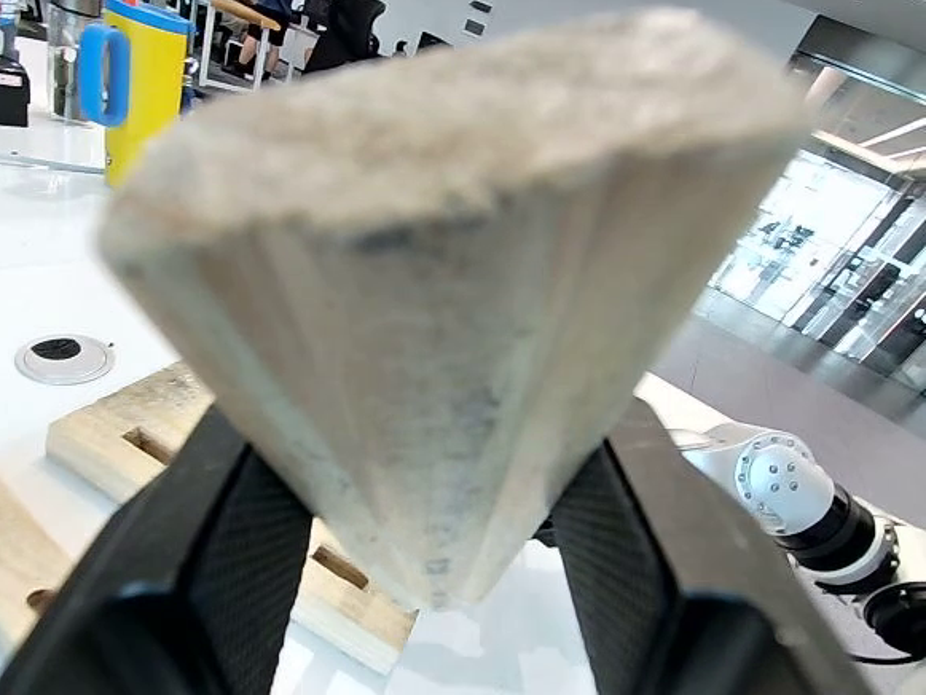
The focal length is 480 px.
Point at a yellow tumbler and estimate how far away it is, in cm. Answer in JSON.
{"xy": [141, 37], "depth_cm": 52.7}
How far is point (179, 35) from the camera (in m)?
0.56
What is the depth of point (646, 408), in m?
0.07
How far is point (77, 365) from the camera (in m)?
0.35
